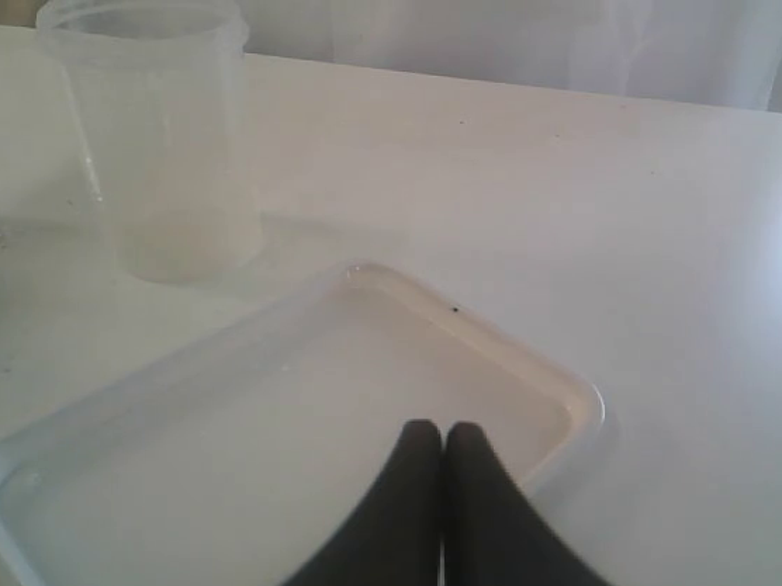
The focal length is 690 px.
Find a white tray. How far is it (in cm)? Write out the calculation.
Position in the image: (154, 506)
Edges: (16, 581), (510, 342)
Size in the image = sqrt((510 - 16)^2 + (581 - 342)^2) = 549 px
Actual size ≈ 22.3 cm
Distance from the camera = focal length * actual size / size in the image = 690 * 22.3 / 549 = 28.0 cm
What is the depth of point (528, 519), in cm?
8.5
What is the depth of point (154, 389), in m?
0.314
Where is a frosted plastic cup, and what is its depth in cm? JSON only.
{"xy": [151, 66], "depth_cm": 30.0}
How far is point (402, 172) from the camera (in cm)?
51.7
